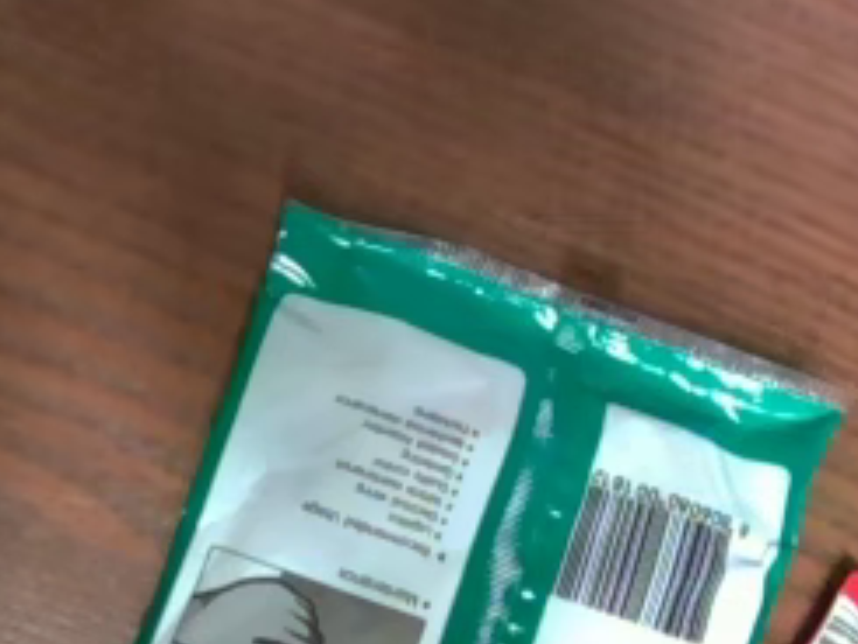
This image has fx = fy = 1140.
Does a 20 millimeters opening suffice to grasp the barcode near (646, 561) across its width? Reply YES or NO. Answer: NO.
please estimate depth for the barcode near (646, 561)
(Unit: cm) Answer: 25.9 centimeters.
